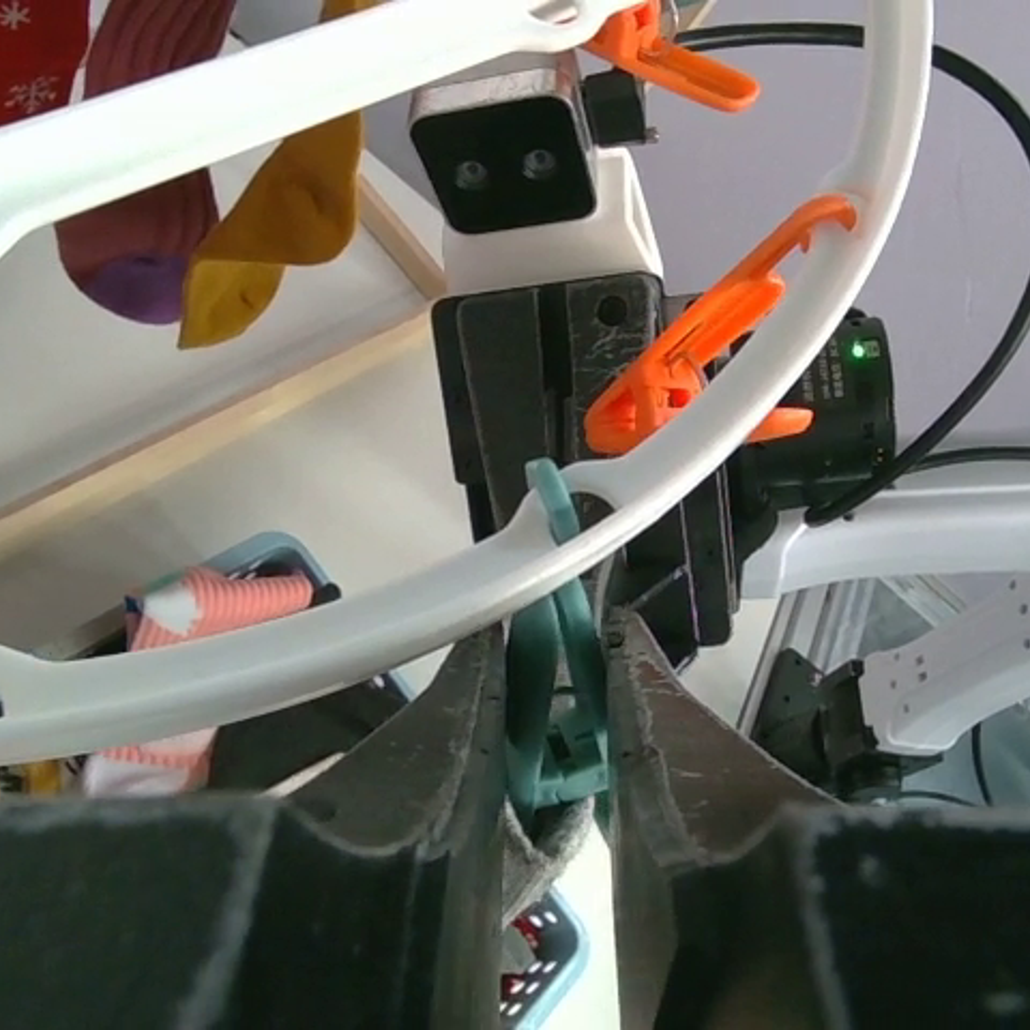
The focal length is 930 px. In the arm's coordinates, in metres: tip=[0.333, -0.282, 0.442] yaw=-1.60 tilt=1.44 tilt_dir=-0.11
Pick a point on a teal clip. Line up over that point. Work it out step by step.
Teal clip: at (552, 687)
Spot straight below the gripper: (153, 930)
Gap right in the picture ≈ -0.009 m, after correcting for the viewing angle (in raw pixels, the point is right of the landing spot)
Gap up in the picture ≈ -0.016 m, after correcting for the viewing angle (in raw pixels, the point is above the landing spot)
Picture right, in the arm's axes = (cos(yaw), sin(yaw)) = (cos(-1.60), sin(-1.60)) = (-0.029, -1.000)
Picture up, in the arm's axes = (-sin(yaw), cos(yaw)) = (1.000, -0.029)
Move = gap right · picture right + gap up · picture up = -0.009 · (-0.029, -1.000) + (-0.016) · (1.000, -0.029) = (-0.016, 0.009) m
Goal = tip + move = (0.333, -0.282) + (-0.016, 0.009) = (0.317, -0.273) m
Length of the move = √((-0.016)² + 0.009²) = 0.018 m
Already lined up (within 0.02 m)? 0.018 < 0.02, so yes
